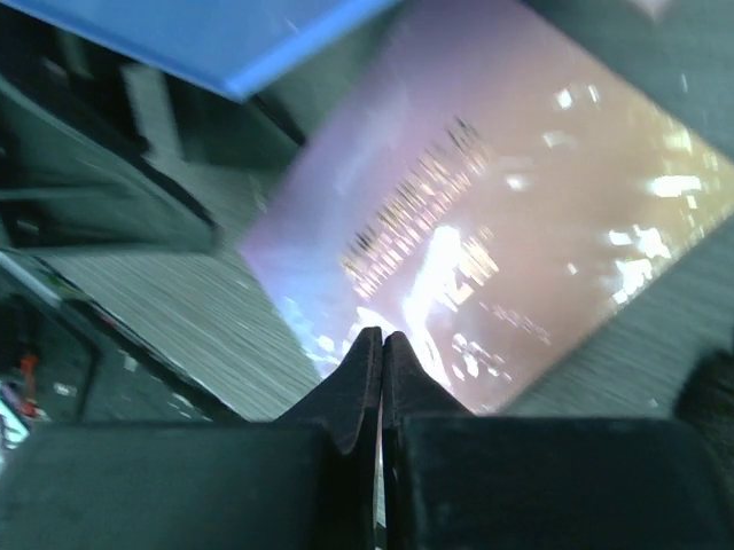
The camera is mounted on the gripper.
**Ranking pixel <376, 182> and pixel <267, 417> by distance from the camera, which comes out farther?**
Pixel <267, 417> sits farther back.

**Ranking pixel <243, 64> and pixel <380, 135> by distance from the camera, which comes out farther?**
Pixel <380, 135> sits farther back.

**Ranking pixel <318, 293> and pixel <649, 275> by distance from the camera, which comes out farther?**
Pixel <318, 293> sits farther back.

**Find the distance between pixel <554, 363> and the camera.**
I'd say 186 millimetres.

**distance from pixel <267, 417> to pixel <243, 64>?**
Estimated: 184 millimetres.

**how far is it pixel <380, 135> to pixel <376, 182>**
Somewhere around 21 millimetres.

